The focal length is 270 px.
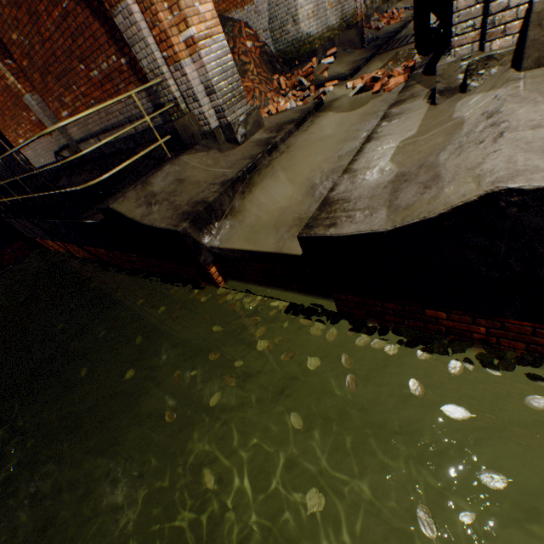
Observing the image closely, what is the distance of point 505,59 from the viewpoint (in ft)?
8.02

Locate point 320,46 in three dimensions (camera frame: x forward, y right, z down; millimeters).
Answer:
(7812, 1379, -6482)

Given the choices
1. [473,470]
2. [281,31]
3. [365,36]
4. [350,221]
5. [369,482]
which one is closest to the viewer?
[350,221]

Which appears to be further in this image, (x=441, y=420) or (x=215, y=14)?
(x=215, y=14)

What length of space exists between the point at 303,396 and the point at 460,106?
17.0 feet

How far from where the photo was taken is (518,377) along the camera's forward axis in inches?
89.9

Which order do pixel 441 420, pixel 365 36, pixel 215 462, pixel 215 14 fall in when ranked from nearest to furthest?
pixel 441 420, pixel 215 14, pixel 215 462, pixel 365 36

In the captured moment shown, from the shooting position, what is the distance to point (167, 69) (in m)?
4.39

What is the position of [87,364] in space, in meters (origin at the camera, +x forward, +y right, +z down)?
(9.77, -6.64, 3.31)

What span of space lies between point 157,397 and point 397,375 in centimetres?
693

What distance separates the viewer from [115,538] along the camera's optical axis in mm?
5836

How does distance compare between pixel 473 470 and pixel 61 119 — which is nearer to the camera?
pixel 473 470

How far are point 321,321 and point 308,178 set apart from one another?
1762mm

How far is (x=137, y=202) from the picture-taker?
387 centimetres

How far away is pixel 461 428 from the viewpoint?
11.2 ft

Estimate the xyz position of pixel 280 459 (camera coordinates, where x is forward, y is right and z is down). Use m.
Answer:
(5.44, 0.16, 3.75)

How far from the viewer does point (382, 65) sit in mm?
6059

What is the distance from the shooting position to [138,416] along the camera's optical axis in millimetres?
7594

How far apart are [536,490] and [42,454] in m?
11.4

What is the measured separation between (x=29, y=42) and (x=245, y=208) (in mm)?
6499

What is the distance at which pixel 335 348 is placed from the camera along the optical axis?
4.03 meters

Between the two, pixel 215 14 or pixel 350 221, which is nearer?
pixel 350 221

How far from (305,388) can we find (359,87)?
6052 millimetres
